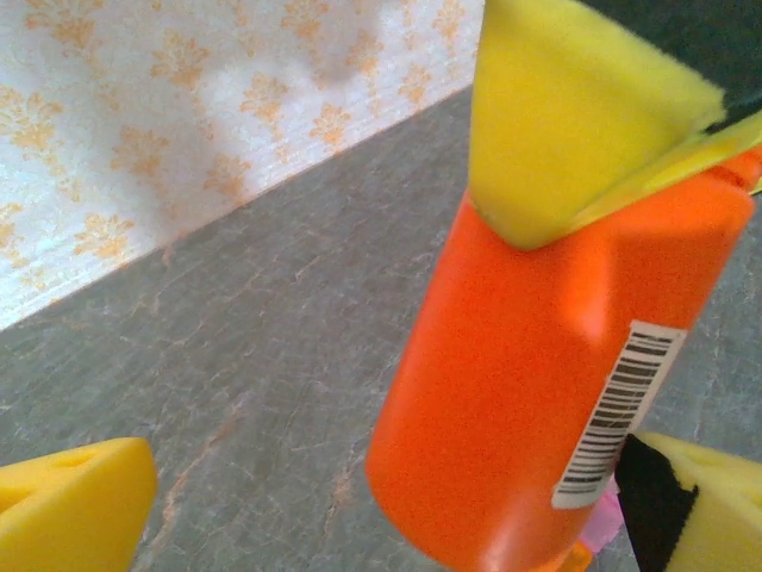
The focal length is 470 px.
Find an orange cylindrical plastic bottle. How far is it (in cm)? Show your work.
Location: (519, 342)
Edge pixels: (433, 275), (638, 382)
Apparent size = √((638 - 433)² + (382 - 275)²) = 231 px
True size ≈ 4.4 cm
Distance = focal length · true size / apparent size = 470 · 4.4 / 231 = 9.0 cm
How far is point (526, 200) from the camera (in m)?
0.073
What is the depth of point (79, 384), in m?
0.385
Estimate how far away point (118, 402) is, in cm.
36.6
